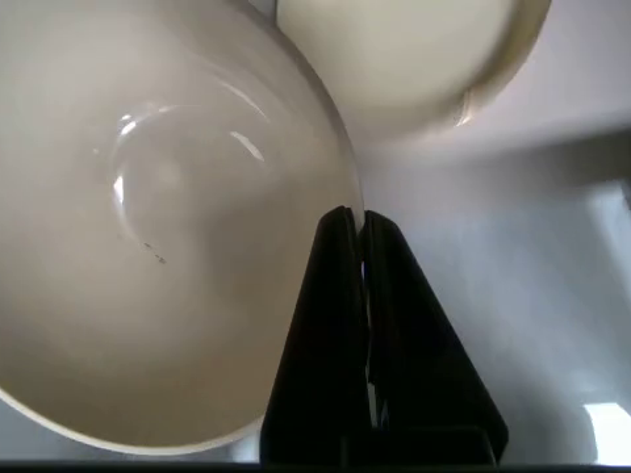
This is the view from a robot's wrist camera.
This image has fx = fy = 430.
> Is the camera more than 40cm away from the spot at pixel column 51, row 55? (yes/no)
no
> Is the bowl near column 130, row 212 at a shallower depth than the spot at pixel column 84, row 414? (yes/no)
no
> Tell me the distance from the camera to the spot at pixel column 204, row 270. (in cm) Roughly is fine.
approximately 20cm
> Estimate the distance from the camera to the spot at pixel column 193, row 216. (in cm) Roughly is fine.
approximately 19cm
